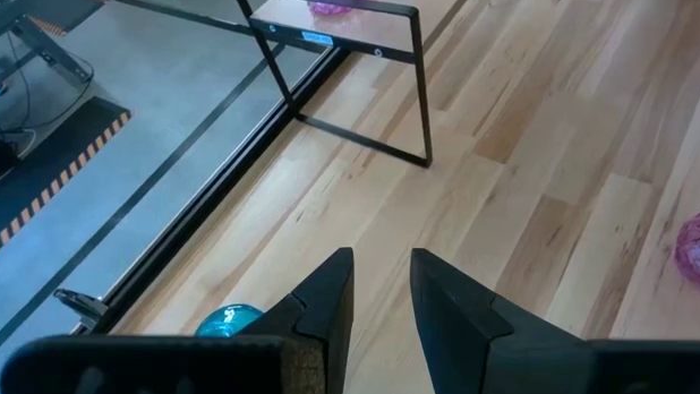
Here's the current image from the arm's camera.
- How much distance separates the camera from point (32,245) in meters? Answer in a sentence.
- The depth at point (32,245) is 1.81 m.
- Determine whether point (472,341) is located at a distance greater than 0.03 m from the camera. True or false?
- true
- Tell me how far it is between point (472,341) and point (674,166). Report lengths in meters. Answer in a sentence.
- The 3D distance between point (472,341) and point (674,166) comes to 0.39 m.
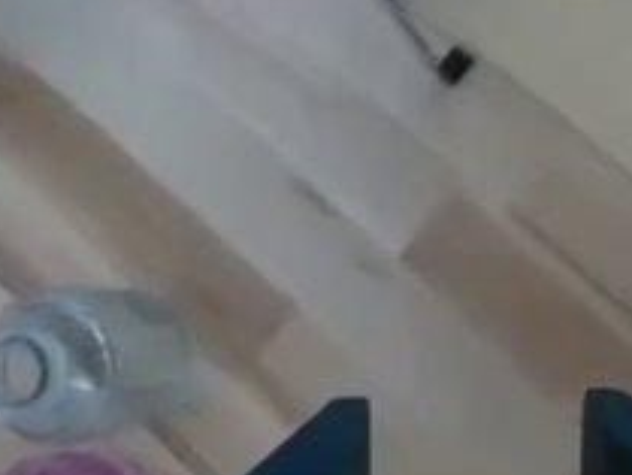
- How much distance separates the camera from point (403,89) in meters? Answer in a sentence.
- The depth at point (403,89) is 0.42 m.
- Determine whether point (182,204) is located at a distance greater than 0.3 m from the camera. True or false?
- true
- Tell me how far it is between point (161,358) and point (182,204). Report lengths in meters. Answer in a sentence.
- The 3D distance between point (161,358) and point (182,204) comes to 0.07 m.
